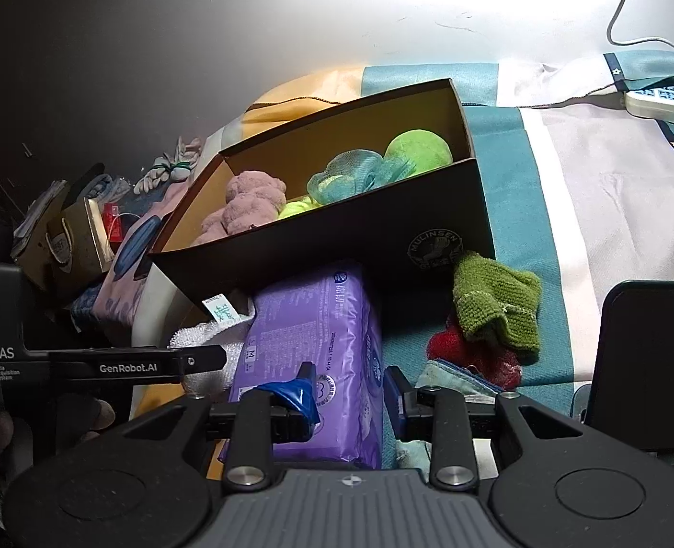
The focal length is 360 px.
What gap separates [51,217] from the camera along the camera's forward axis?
2.994ft

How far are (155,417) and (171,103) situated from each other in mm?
909

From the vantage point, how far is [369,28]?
51.7 cm

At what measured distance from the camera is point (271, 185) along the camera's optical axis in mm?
400

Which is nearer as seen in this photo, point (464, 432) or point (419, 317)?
point (464, 432)

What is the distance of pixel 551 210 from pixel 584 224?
0.04 meters

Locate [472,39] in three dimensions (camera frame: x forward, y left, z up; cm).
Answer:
(47.0, -21.9, 39.5)

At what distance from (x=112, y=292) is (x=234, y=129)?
41.2 cm

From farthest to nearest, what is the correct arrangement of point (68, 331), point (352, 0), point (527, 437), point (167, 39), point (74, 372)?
point (68, 331) > point (167, 39) > point (352, 0) > point (74, 372) > point (527, 437)

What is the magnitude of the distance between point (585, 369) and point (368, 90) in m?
0.54

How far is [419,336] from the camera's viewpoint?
272 mm

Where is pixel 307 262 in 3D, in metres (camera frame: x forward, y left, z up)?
(0.284, 0.023, 0.009)

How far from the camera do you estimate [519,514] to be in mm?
41

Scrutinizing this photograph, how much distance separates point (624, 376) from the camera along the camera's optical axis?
0.11 m

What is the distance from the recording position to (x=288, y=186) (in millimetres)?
494

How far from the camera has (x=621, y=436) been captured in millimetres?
111

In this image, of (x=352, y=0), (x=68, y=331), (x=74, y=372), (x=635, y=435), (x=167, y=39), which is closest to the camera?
(x=635, y=435)

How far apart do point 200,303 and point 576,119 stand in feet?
1.74

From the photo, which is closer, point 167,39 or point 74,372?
point 74,372

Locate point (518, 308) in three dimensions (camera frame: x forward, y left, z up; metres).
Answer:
(0.220, -0.123, -0.023)

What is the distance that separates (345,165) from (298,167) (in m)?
0.14

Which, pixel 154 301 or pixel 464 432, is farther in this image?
pixel 154 301

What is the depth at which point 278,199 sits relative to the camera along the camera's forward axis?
355 mm
